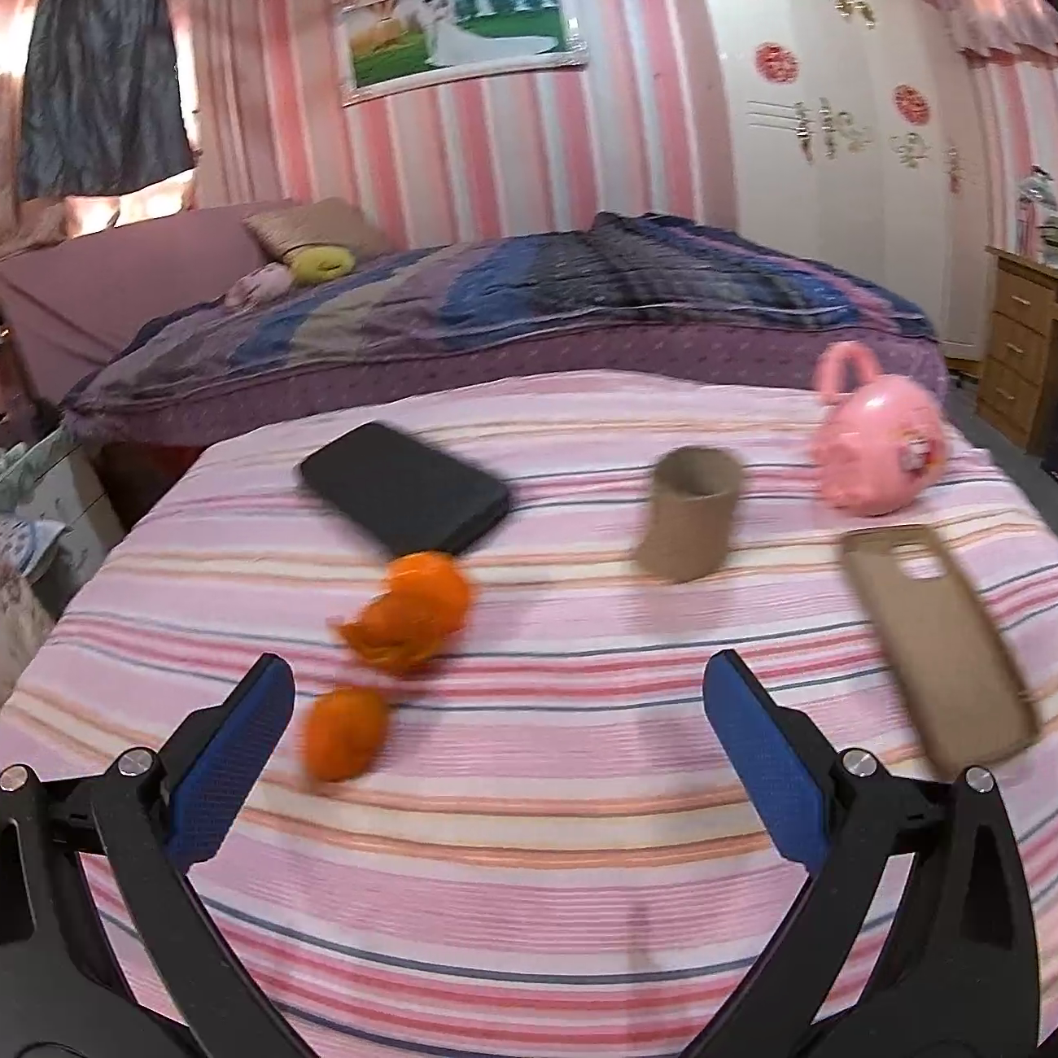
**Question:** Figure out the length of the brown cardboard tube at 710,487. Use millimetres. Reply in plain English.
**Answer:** In real life, the brown cardboard tube at 710,487 is about 65 millimetres long.

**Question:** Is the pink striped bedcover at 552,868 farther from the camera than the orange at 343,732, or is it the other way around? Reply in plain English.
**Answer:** Comparing how far the pink striped bedcover at 552,868 and the orange at 343,732 are from the camera, the farther is the orange.

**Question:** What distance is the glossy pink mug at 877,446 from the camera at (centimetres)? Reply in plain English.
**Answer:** The depth of the glossy pink mug at 877,446 is 21.2 centimetres.

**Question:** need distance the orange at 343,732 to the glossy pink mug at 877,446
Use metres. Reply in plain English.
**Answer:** distance from the orange at 343,732 to the glossy pink mug at 877,446 is roughly 0.290 metres

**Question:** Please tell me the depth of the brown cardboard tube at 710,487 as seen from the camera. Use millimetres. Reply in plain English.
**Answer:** The distance between the lens and the brown cardboard tube at 710,487 is 217 millimetres.

